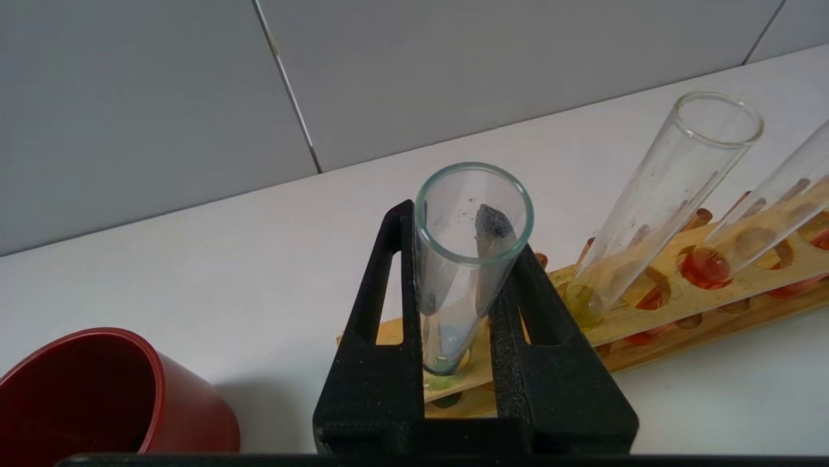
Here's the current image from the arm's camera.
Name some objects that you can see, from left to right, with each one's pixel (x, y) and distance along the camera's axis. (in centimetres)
1. red cup: [96, 390], 20.6 cm
2. wooden test tube rack: [743, 305], 25.0 cm

